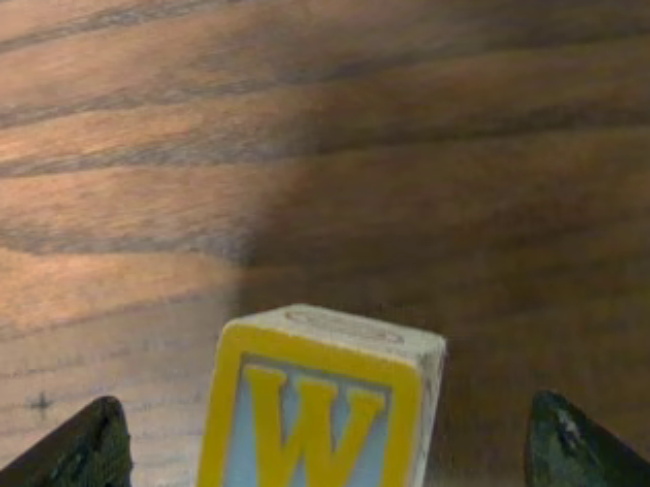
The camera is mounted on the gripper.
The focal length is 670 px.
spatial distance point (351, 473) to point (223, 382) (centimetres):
2
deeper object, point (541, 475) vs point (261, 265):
point (261, 265)
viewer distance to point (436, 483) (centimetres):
12
